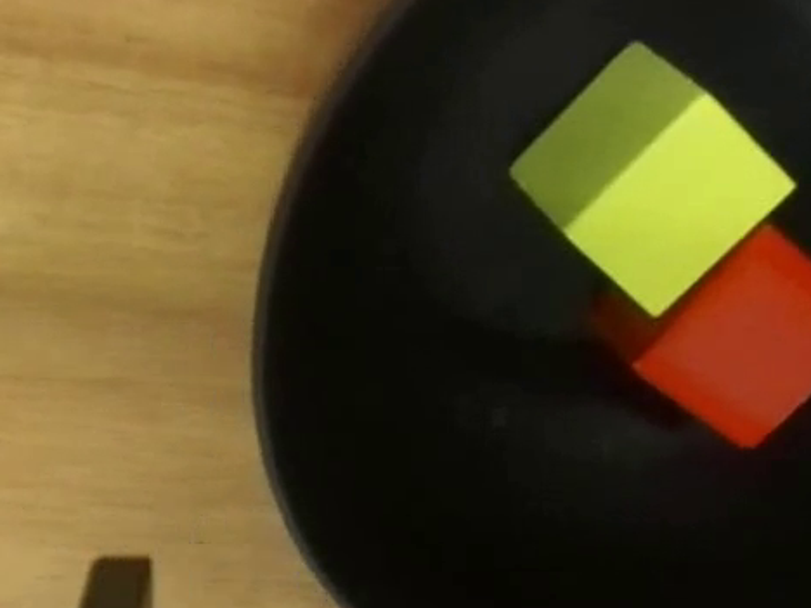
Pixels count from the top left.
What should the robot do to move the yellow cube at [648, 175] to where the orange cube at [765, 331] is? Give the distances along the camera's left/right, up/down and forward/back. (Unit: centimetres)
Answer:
right by 2.8; down by 2.6; forward by 1.9
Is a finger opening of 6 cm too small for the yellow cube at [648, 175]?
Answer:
no
